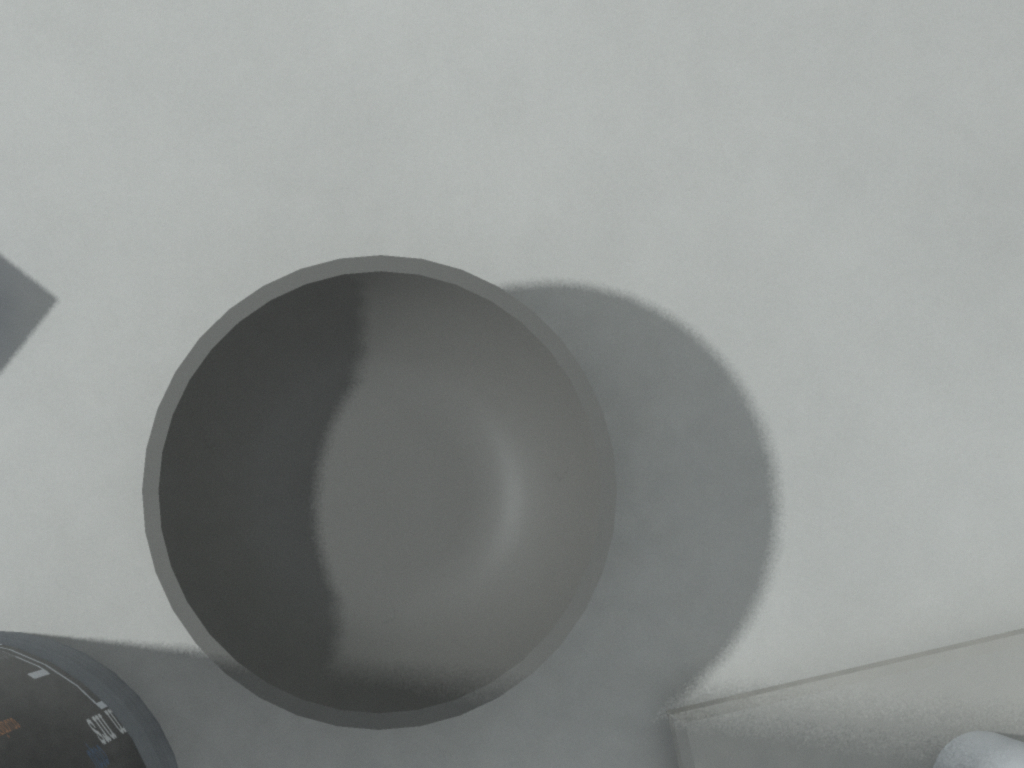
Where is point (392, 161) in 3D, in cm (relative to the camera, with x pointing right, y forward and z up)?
(-2.4, 47.5, 4.4)

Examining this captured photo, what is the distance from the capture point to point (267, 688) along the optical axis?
17.27 inches

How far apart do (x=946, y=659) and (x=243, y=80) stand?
17.7 centimetres

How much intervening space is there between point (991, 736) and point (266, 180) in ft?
0.575

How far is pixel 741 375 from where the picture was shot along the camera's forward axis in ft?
1.554

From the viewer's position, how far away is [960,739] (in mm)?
451

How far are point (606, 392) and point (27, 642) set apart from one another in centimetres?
12.1

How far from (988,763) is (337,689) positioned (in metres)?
0.119

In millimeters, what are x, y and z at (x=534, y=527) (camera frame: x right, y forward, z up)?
(4, 462, -28)

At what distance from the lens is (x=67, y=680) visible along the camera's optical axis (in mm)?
418

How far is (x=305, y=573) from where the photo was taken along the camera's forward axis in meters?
0.465

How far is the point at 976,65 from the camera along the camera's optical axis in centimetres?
47.9

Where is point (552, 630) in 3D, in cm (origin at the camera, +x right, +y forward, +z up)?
(0.7, 44.1, -4.5)

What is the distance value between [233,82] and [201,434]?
0.237ft

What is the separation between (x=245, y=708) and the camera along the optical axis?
46.7 centimetres

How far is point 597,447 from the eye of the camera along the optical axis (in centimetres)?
44.3

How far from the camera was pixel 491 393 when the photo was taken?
0.465m

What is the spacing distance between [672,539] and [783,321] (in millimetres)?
48
